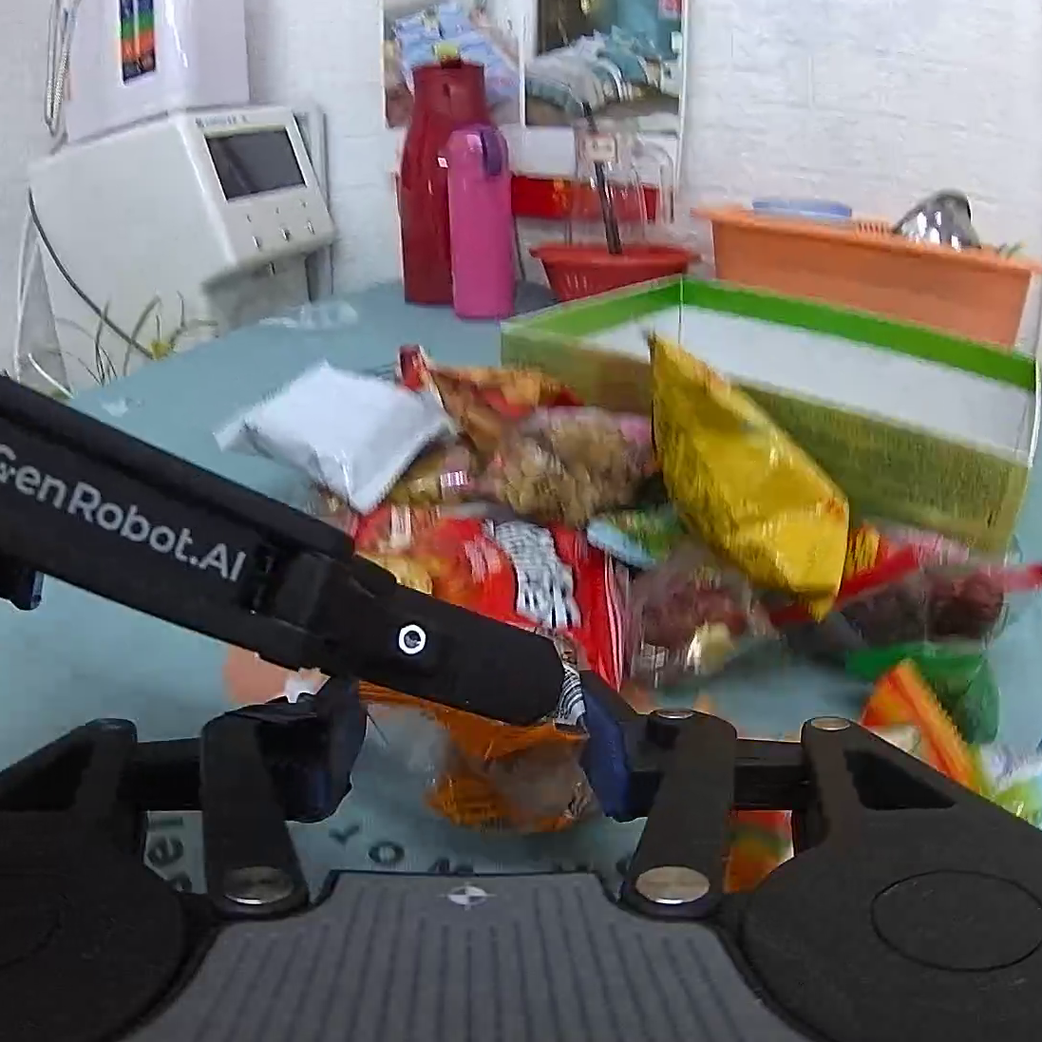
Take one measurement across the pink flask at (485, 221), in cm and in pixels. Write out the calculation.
True span ≈ 6.1 cm
Opposite edges: (449, 224), (512, 220)
Span in pixels = √((512 − 449)² + (224 − 220)²) = 63 px
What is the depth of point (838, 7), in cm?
54.5
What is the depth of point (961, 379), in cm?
36.5
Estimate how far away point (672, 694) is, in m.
0.212
